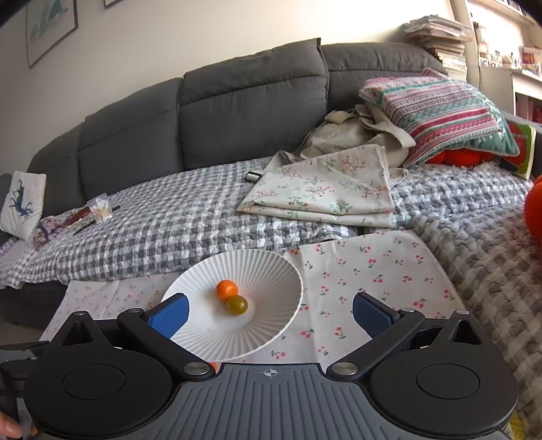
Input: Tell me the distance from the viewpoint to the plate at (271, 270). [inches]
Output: 15.3 inches.
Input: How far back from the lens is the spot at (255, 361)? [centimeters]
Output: 28.9 centimeters.
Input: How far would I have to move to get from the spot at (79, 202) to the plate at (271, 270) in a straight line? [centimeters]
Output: 115.2 centimeters.
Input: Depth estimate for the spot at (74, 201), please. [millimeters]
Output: 981 millimeters.
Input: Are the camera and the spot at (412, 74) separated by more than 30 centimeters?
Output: Yes.
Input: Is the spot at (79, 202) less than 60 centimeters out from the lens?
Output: No.
